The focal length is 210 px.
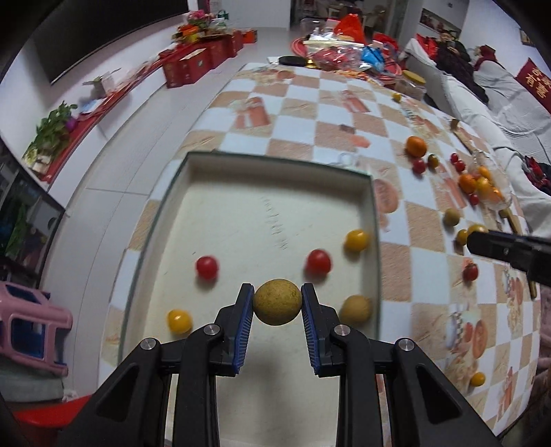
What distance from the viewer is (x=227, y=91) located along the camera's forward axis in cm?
33.6

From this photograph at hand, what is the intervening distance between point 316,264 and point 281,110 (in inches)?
10.81

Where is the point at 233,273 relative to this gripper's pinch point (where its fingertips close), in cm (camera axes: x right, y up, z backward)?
(-4.1, -0.1, -6.2)

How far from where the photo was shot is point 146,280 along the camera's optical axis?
17.1 cm

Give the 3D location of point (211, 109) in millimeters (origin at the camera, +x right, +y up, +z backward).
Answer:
(-113, 216, -307)

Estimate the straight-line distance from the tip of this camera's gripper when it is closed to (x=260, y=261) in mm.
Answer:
70

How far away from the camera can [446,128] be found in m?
0.350

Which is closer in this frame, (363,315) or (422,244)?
(363,315)

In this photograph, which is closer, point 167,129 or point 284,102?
point 284,102

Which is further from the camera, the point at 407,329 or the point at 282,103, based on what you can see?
the point at 282,103

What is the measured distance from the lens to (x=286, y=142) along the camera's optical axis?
27.9 cm

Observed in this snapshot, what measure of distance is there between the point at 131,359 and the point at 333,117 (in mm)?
389

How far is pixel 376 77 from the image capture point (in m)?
0.678

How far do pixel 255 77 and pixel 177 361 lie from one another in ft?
1.642

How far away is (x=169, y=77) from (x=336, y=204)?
2071mm

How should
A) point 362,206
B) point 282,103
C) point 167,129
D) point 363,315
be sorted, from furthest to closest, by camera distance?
point 167,129 → point 282,103 → point 362,206 → point 363,315

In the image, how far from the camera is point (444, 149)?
306mm

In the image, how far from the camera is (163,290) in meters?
0.182

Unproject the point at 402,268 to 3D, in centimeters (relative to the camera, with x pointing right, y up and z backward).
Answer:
(13.7, -3.7, -20.3)

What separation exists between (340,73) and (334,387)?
848mm

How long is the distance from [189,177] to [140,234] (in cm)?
8.9

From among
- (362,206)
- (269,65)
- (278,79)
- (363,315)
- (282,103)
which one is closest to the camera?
(363,315)

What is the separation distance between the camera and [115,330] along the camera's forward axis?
0.516 ft

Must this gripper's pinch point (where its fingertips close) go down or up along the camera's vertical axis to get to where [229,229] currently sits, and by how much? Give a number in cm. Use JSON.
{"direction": "up", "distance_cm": 4.0}

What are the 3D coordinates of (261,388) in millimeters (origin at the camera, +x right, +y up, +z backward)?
(-14, -133, -149)

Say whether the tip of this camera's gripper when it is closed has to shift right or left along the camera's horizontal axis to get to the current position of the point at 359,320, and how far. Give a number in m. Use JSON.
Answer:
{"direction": "right", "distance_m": 0.069}

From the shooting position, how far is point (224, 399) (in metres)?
0.142
